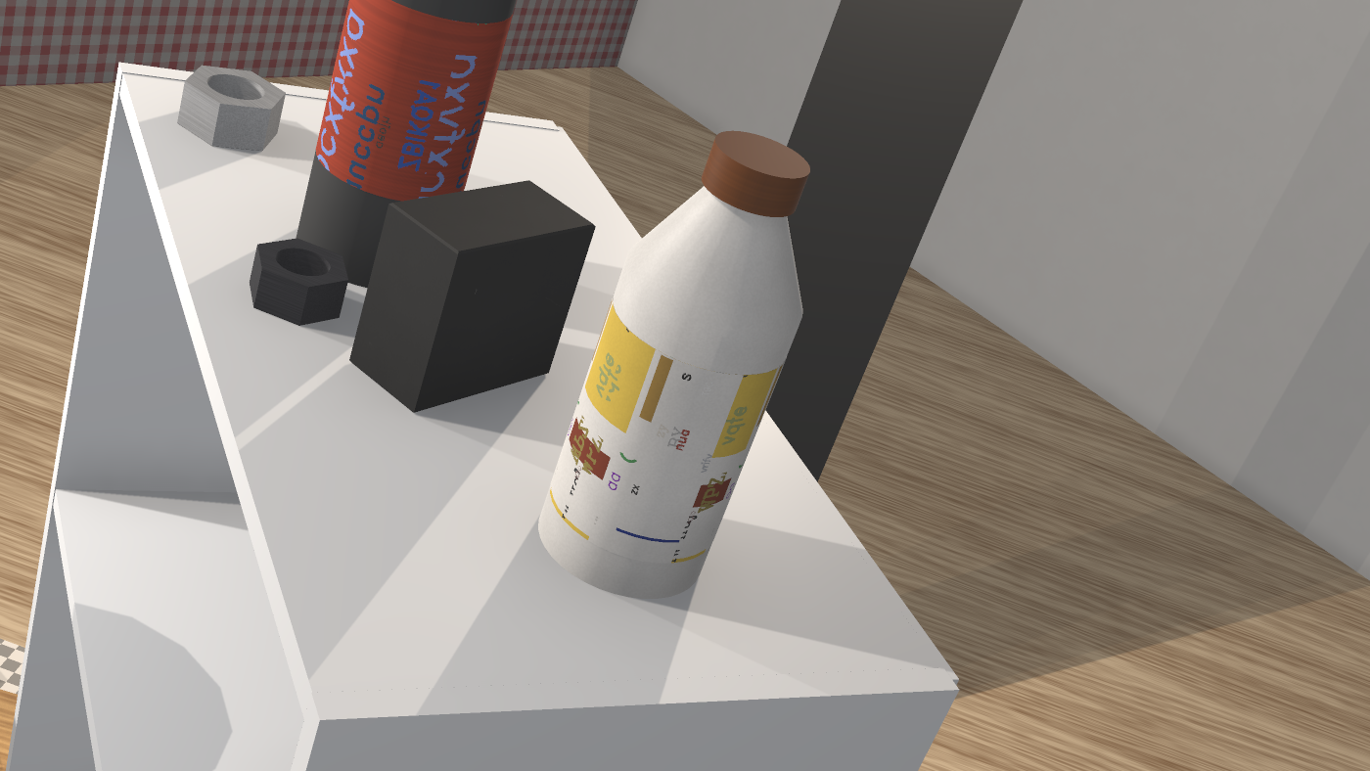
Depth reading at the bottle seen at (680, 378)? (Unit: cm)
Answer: 50.8
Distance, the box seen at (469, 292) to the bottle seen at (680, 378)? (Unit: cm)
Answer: 11.1
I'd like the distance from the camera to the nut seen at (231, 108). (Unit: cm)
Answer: 72.3
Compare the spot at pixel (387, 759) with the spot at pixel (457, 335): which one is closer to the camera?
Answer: spot at pixel (387, 759)
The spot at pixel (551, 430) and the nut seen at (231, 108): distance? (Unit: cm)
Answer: 22.3
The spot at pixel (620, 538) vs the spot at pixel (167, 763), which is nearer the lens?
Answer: spot at pixel (620, 538)
